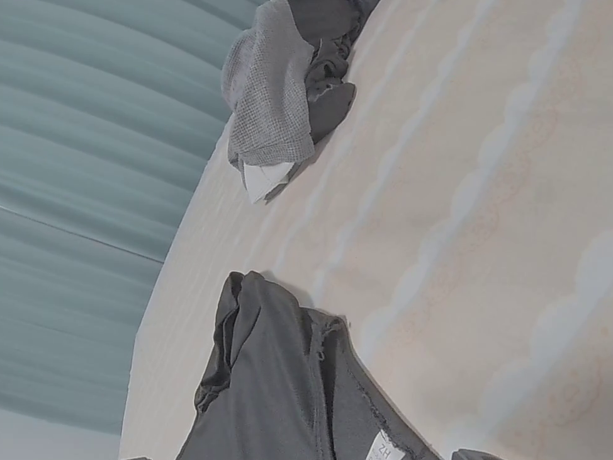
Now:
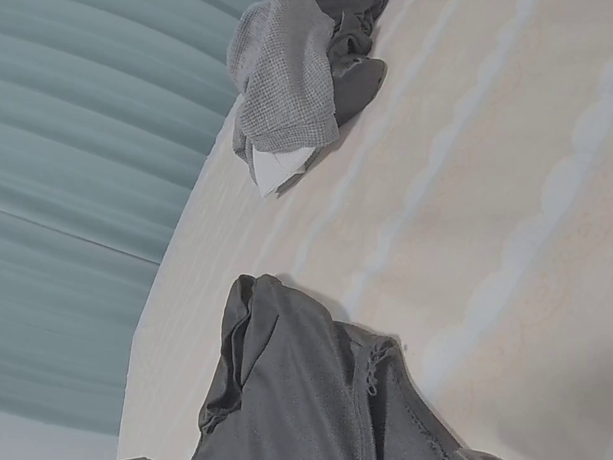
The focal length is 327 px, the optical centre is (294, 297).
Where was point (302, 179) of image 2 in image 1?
[285, 189]
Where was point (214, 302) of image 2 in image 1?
[210, 297]
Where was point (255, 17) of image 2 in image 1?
[244, 45]
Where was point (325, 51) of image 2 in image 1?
[303, 77]
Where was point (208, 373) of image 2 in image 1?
[204, 358]
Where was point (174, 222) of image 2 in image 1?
[174, 223]
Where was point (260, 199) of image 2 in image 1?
[250, 206]
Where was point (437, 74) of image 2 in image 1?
[391, 100]
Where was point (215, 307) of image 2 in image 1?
[211, 301]
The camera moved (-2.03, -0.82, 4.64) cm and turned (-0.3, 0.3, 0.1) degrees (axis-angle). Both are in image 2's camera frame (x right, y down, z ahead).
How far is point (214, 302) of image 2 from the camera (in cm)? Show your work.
In image 1: (210, 297)
Lens distortion: small
Without the rotation = (210, 297) rotated by (0.3, -0.3, -0.1) degrees = (208, 295)
Shift in y = 295 - 302 = -7 px, too small to triangulate
Estimated depth ≈ 44.6 cm
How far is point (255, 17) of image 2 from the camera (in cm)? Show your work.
In image 1: (244, 45)
Lens distortion: too large to triangulate
Estimated depth ≈ 26.4 cm
